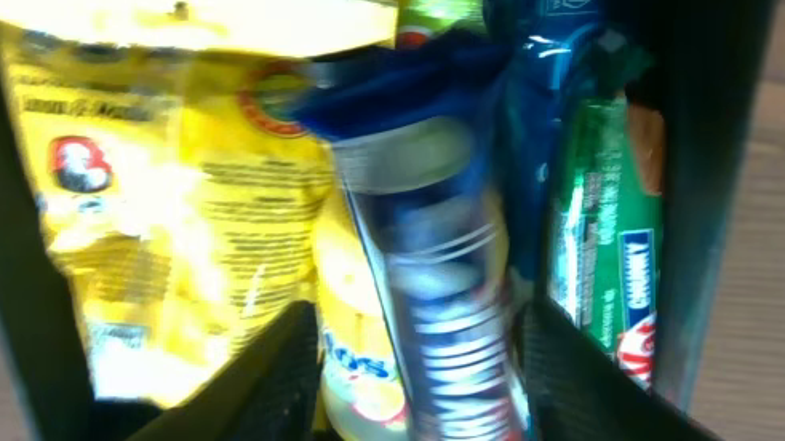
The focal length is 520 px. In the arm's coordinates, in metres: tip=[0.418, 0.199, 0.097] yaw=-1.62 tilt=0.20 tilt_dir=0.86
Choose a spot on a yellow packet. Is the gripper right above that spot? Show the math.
Yellow packet: pixel (143, 40)
Going straight down, the gripper lands at: (427, 288)
Offset right in the picture ≈ -0.090 m
Offset up in the picture ≈ 0.047 m
Picture right, in the arm's axes = (cos(yaw), sin(yaw)) = (cos(-1.62), sin(-1.62)) = (-0.049, -0.999)
Picture up, in the arm's axes = (-sin(yaw), cos(yaw)) = (0.999, -0.049)
Move = offset right × picture right + offset up × picture up = -0.090 × (-0.049, -0.999) + 0.047 × (0.999, -0.049) = (0.051, 0.088) m
Target = tip + move = (0.418, 0.199) + (0.051, 0.088) = (0.469, 0.287) m
Distance to move = √(0.051² + 0.088²) = 0.102 m
Lined up (within 0.02 m)? 0.102 ≥ 0.02, so no
